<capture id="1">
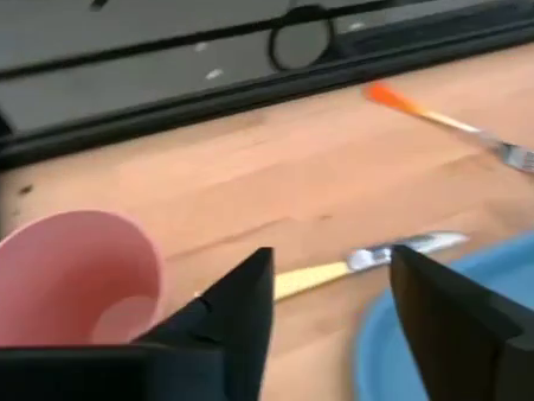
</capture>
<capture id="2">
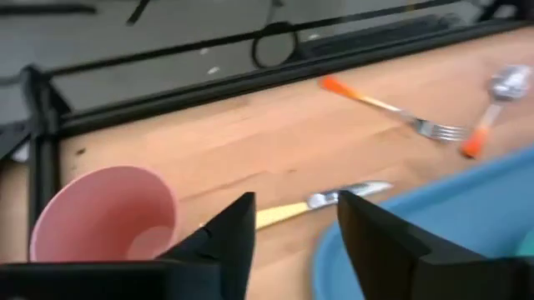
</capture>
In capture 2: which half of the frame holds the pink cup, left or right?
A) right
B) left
B)
